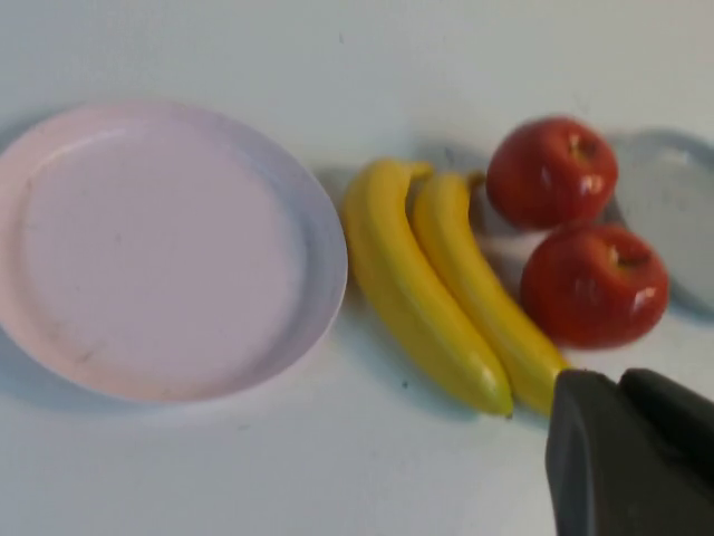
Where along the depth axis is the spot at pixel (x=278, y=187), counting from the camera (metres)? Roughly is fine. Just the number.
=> 0.41
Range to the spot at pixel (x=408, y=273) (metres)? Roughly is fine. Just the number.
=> 0.36
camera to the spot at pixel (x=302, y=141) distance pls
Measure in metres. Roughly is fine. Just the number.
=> 0.44
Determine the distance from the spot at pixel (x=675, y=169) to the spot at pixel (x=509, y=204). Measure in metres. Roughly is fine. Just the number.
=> 0.21
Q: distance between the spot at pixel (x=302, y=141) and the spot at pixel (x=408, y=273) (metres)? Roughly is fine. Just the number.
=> 0.13
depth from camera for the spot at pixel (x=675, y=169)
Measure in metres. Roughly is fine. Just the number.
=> 0.55
